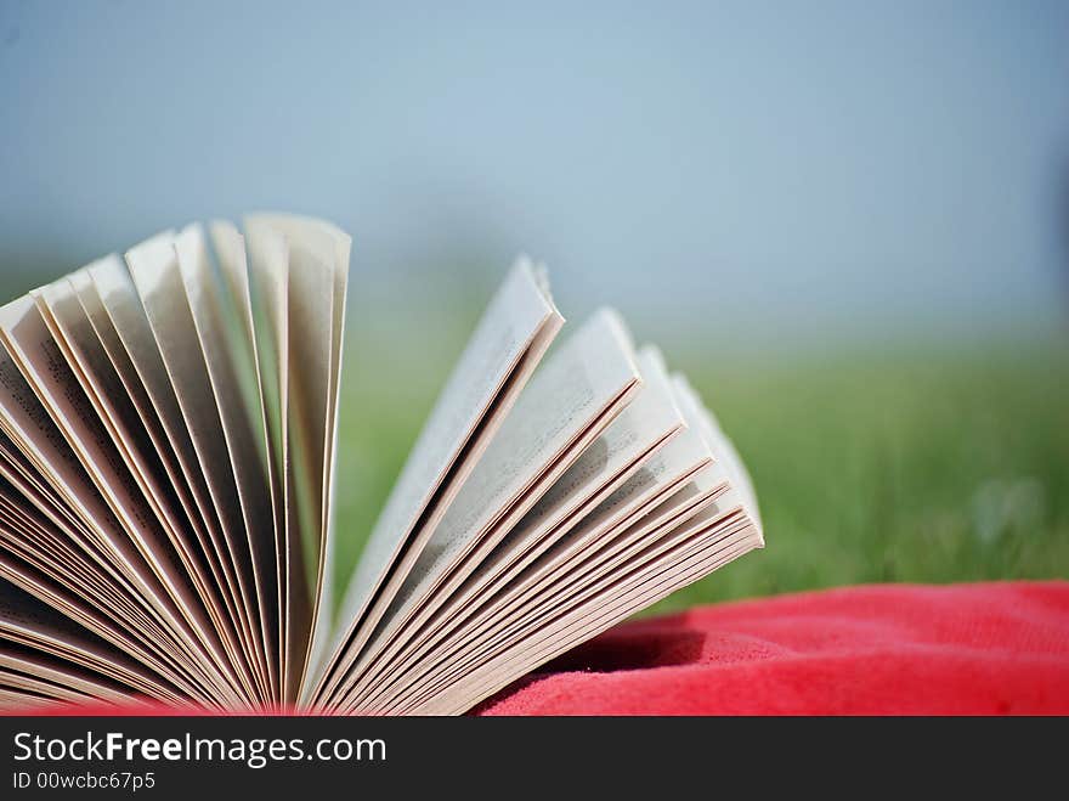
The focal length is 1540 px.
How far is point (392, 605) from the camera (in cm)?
35.9
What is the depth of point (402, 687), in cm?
35.4
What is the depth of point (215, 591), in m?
0.35
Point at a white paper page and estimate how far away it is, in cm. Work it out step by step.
Position in the image: (316, 396)
Opposite edges: (312, 221), (316, 677)
Span in the image = sqrt((316 - 312)^2 + (677 - 221)^2) = 456 px
Actual span: about 10.8 cm
Distance from the camera = focal length * actual span / span in the image = 1540 * 10.8 / 456 = 36.5 cm
